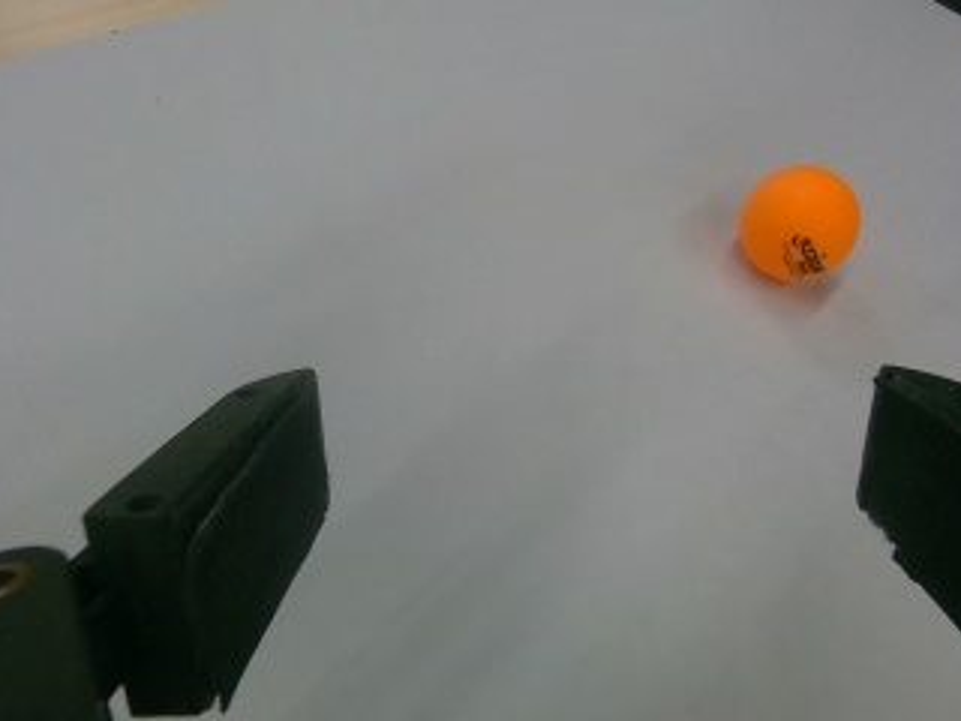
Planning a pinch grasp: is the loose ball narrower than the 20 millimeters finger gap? No.
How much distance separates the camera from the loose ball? Around 214 millimeters.
